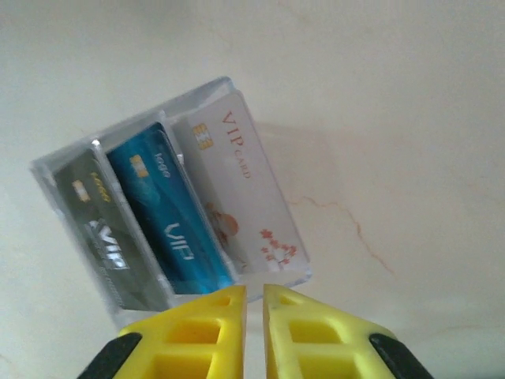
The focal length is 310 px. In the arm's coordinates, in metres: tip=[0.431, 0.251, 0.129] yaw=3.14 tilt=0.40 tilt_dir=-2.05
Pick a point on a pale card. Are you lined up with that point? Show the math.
Pale card: pixel (245, 189)
Going straight down, the gripper lands at: (230, 242)
Offset right in the picture ≈ 0.006 m
Offset up in the picture ≈ 0.028 m
Picture right, in the arm's axes = (cos(yaw), sin(yaw)) = (cos(3.14), sin(3.14)) = (-1.000, 0.002)
Picture up, in the arm's axes = (-sin(yaw), cos(yaw)) = (-0.002, -1.000)
Move = offset right * picture right + offset up * picture up = 0.006 * (-1.000, 0.002) + 0.028 * (-0.002, -1.000) = (-0.006, -0.028) m
Goal = tip + move = (0.431, 0.251) + (-0.006, -0.028) = (0.425, 0.223) m
Distance to move = sqrt((-0.006)^2 + (-0.028)^2) = 0.029 m
Lined up (within 0.02 m)? 0.029 >= 0.02, so no
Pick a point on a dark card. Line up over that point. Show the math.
Dark card: pixel (102, 229)
Going straight down, the gripper lands at: (230, 242)
Offset right in the picture ≈ -0.066 m
Offset up in the picture ≈ 0.005 m
Picture right, in the arm's axes = (cos(yaw), sin(yaw)) = (cos(3.14), sin(3.14)) = (-1.000, 0.002)
Picture up, in the arm's axes = (-sin(yaw), cos(yaw)) = (-0.002, -1.000)
Move = offset right * picture right + offset up * picture up = -0.066 * (-1.000, 0.002) + 0.005 * (-0.002, -1.000) = (0.066, -0.005) m
Goal = tip + move = (0.431, 0.251) + (0.066, -0.005) = (0.497, 0.246) m
Distance to move = sqrt(0.066^2 + (-0.005)^2) = 0.066 m
Lined up before the move (within 0.02 m)? 0.066 >= 0.02, so no
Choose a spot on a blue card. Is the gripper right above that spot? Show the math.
Blue card: pixel (170, 213)
Going straight down, the gripper lands at: (230, 242)
Offset right in the picture ≈ -0.030 m
Offset up in the picture ≈ 0.015 m
Picture right, in the arm's axes = (cos(yaw), sin(yaw)) = (cos(3.14), sin(3.14)) = (-1.000, 0.002)
Picture up, in the arm's axes = (-sin(yaw), cos(yaw)) = (-0.002, -1.000)
Move = offset right * picture right + offset up * picture up = -0.030 * (-1.000, 0.002) + 0.015 * (-0.002, -1.000) = (0.030, -0.015) m
Goal = tip + move = (0.431, 0.251) + (0.030, -0.015) = (0.461, 0.236) m
Distance to move = sqrt(0.030^2 + (-0.015)^2) = 0.034 m
Lined up (within 0.02 m)? 0.034 >= 0.02, so no
